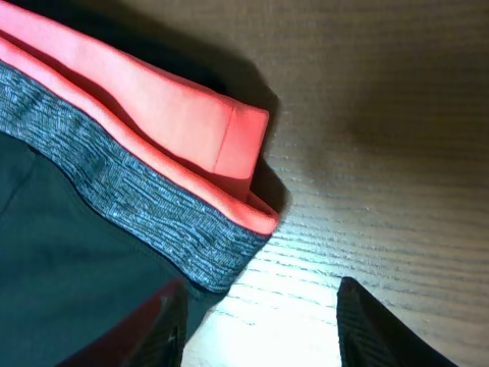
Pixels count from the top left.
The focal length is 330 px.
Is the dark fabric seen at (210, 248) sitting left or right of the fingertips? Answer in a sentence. Horizontally, the dark fabric seen at (210, 248) is offset from the gripper to the left.
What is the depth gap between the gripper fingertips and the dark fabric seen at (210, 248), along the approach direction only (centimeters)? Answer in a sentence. To be level with the dark fabric seen at (210, 248), the gripper must still advance 5 cm.
